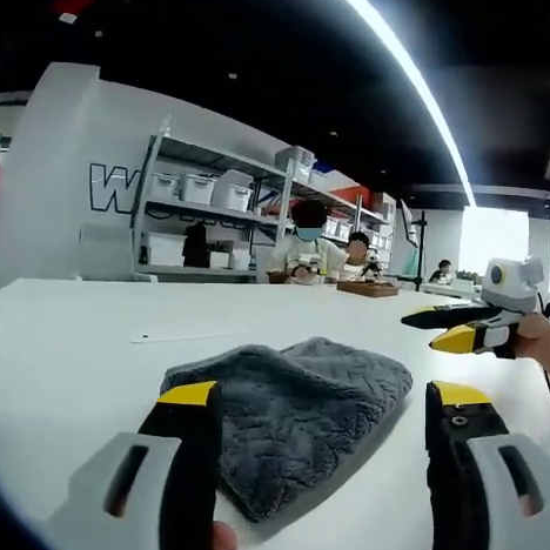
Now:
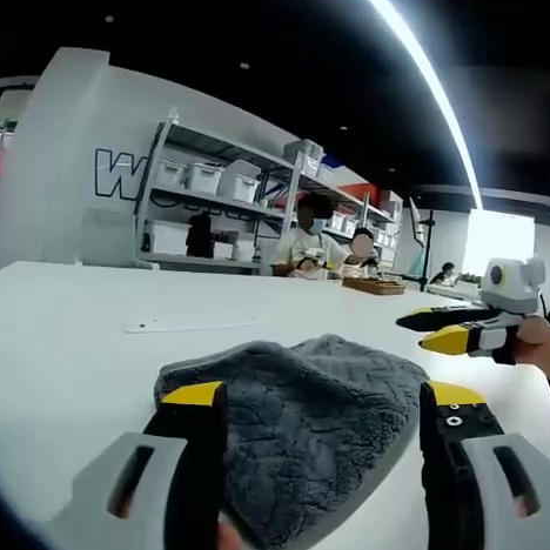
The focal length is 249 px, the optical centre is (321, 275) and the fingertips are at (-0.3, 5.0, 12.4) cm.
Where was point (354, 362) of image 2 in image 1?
[336, 361]
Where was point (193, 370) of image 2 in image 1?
[192, 372]
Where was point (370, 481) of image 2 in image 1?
[349, 463]
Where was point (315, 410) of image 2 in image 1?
[299, 403]
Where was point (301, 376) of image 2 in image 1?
[286, 374]
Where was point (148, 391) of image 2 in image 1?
[153, 393]
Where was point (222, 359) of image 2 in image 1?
[218, 361]
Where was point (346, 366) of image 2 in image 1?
[329, 364]
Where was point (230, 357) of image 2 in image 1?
[225, 360]
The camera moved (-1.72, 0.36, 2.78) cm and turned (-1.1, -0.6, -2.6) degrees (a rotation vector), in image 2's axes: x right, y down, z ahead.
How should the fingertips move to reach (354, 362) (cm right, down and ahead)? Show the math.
Match in image 1: (336, 361)
Lens distortion: too large to triangulate
Depth ≈ 24.0 cm
Right of the camera ≈ 3.3 cm
Down from the camera ≈ 8.8 cm
Offset = (right, down, depth) − fingertips = (3.3, 8.8, 24.0) − (-0.3, 5.0, 12.4) = (3.6, 3.8, 11.6) cm
Between the fingers? no
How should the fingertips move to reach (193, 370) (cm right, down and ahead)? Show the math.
Match in image 1: (192, 372)
Lens distortion: too large to triangulate
Depth ≈ 16.2 cm
Right of the camera ≈ -9.8 cm
Down from the camera ≈ 7.2 cm
Offset = (right, down, depth) − fingertips = (-9.8, 7.2, 16.2) − (-0.3, 5.0, 12.4) = (-9.5, 2.2, 3.8) cm
Between the fingers? no
